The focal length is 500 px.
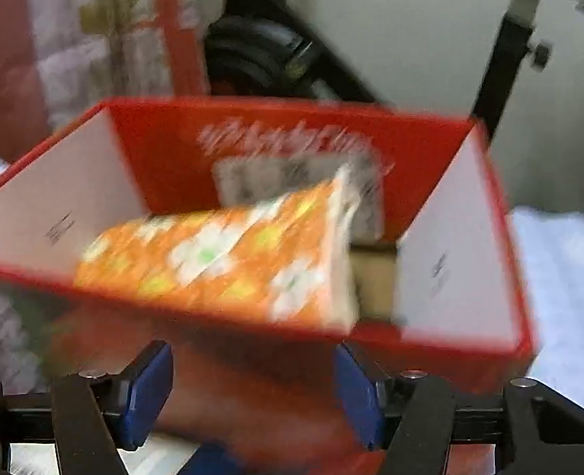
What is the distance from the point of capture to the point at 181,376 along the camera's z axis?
0.680 ft

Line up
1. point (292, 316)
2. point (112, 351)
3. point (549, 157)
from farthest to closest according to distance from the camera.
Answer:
point (549, 157), point (292, 316), point (112, 351)

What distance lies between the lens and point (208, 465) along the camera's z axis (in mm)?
214

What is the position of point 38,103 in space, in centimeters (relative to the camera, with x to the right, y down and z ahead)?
(-40.0, -21.3, 70.7)

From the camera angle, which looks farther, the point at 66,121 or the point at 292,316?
the point at 66,121

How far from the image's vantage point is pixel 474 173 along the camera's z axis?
0.980ft

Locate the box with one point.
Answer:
(453, 335)

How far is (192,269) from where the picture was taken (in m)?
0.324

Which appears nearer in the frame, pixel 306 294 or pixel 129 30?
pixel 306 294

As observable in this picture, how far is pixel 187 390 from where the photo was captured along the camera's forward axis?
212 millimetres

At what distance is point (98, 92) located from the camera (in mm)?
813

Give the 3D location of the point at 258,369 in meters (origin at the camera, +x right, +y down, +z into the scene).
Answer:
(-0.013, 0.052, 0.193)

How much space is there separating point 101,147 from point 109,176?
0.082 feet

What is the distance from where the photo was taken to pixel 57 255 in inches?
13.12

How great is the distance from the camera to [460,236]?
0.923 ft

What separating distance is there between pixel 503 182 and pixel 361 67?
18.72 inches

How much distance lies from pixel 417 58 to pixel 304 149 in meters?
0.930

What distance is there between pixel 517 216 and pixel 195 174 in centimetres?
32.6
